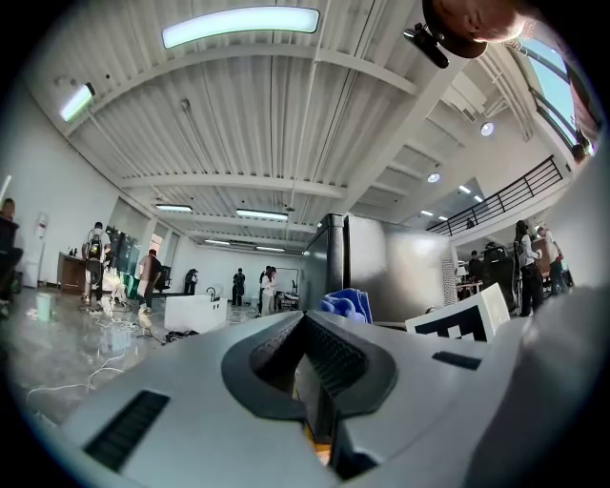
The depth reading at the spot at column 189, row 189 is 265 cm.
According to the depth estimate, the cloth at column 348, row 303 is 19 cm from the camera.
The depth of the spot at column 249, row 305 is 442 cm.
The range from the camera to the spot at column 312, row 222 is 426 cm.
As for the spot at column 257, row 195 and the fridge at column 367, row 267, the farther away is the spot at column 257, row 195.
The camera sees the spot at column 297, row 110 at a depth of 132 cm.
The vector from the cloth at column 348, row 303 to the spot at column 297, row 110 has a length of 198 cm.
